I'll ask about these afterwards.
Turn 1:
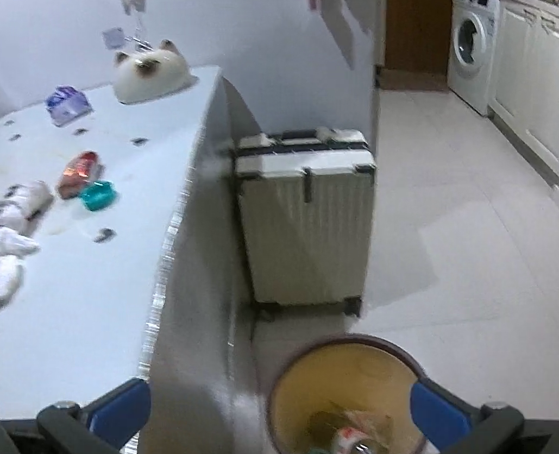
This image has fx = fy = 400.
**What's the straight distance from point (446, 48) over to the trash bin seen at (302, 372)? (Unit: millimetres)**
3065

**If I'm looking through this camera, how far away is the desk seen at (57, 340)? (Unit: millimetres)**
352

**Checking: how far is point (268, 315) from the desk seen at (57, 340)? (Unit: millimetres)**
949

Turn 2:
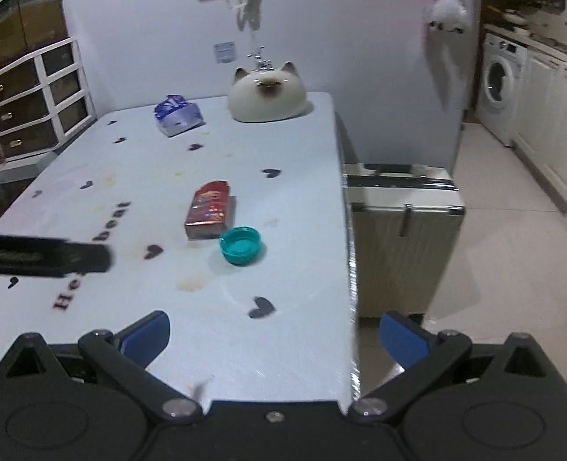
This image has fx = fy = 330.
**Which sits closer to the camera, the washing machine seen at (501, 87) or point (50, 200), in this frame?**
point (50, 200)

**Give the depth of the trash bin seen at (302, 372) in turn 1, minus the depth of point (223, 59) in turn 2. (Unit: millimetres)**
-165

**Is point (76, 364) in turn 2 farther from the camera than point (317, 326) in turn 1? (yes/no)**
no

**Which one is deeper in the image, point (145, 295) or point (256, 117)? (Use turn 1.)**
point (256, 117)

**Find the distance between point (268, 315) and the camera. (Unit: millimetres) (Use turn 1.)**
1266

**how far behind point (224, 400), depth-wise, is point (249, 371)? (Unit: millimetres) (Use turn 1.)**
347

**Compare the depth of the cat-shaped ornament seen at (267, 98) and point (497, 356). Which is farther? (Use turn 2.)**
cat-shaped ornament seen at (267, 98)

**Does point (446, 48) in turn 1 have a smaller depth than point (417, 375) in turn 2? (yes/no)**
no

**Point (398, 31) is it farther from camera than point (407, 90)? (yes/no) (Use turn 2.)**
no

